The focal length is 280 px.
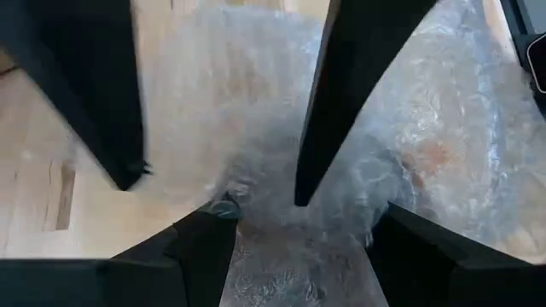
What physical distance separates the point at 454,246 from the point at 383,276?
0.097ft

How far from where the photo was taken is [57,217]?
0.663ft

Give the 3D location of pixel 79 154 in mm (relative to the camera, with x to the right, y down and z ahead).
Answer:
(-153, -1, 214)

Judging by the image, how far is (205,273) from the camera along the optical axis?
6.9 centimetres

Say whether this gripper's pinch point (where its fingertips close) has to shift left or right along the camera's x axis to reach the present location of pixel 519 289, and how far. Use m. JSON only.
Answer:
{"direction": "right", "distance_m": 0.029}

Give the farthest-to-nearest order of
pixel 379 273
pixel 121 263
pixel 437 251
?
pixel 379 273 → pixel 437 251 → pixel 121 263

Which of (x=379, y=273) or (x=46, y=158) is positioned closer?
(x=379, y=273)

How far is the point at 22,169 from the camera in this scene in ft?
0.693

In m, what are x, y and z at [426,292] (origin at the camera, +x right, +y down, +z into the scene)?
(0.037, 0.033, 0.066)

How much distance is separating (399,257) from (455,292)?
20mm

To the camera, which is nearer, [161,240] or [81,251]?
[161,240]

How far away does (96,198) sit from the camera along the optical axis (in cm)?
20.5

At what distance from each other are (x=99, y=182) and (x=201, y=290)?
0.182 meters

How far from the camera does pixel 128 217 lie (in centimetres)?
20.2

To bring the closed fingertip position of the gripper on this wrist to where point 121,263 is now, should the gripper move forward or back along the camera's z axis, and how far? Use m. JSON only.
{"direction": "back", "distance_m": 0.072}

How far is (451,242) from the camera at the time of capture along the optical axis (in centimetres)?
6.5

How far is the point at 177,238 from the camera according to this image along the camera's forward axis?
0.219 feet

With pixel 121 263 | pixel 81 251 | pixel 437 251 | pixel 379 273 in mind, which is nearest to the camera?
pixel 121 263

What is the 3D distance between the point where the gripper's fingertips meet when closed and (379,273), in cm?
3.7

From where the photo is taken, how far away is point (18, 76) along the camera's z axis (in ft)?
0.756

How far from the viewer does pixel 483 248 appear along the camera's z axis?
0.206ft

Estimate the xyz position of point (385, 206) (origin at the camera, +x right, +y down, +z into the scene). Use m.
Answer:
(0.035, 0.016, 0.089)

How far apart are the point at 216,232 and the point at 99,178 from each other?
177 millimetres

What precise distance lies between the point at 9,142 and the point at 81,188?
7.3 centimetres

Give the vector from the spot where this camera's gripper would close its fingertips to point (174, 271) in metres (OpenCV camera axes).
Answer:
(-0.030, 0.003, -0.056)

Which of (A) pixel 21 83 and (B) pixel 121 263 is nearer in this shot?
(B) pixel 121 263

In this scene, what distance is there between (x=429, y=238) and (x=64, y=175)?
246 mm
